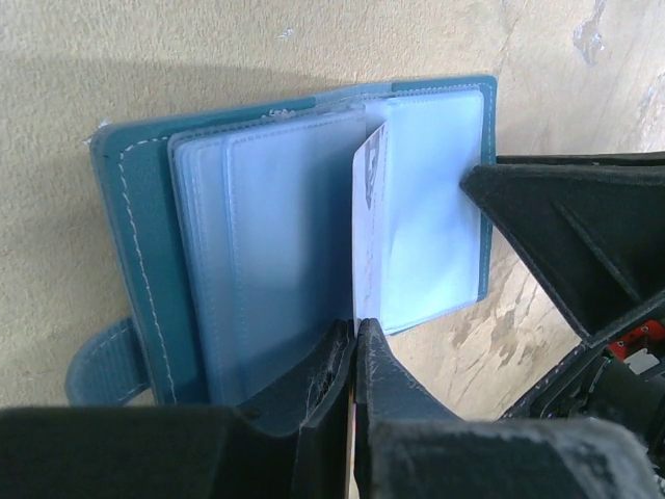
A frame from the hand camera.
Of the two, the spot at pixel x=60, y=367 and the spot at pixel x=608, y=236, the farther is the spot at pixel x=608, y=236.
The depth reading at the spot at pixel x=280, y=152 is 0.113 m.
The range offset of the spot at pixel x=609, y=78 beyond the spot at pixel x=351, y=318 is 0.108 m.
